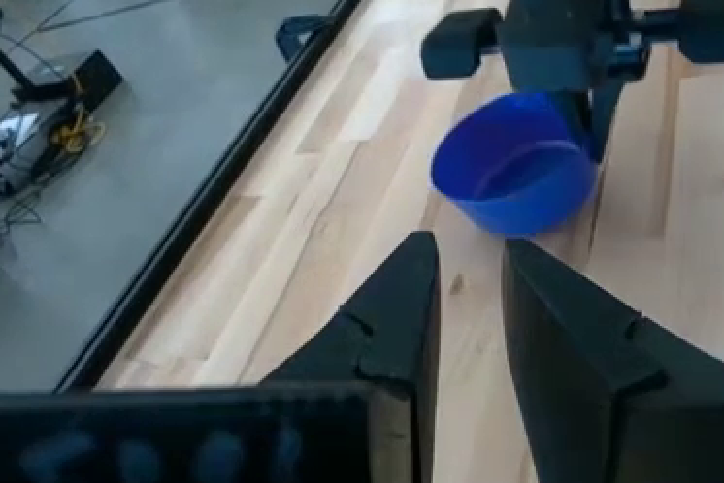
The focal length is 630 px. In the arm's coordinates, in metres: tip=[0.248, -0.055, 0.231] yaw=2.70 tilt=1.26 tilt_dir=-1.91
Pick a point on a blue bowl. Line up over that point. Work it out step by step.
Blue bowl: pixel (513, 165)
Spot straight below the gripper: below the image
Gap right in the image ≈ -0.007 m
Gap up in the image ≈ 0.286 m
Image right, in the arm's axes = (cos(yaw), sin(yaw)) = (cos(2.70), sin(2.70)) = (-0.904, 0.427)
Image up, in the arm's axes = (-sin(yaw), cos(yaw)) = (-0.427, -0.904)
Move = gap right · image right + gap up · image up = -0.007 · (-0.904, 0.427) + 0.286 · (-0.427, -0.904) = (-0.116, -0.262) m
New position = tip + move = (0.248, -0.055) + (-0.116, -0.262) = (0.132, -0.317) m
Length of the move = √((-0.116)² + (-0.262)²) = 0.287 m
Lined up to begin with (within 0.02 m)? 0.287 ≥ 0.02, so no
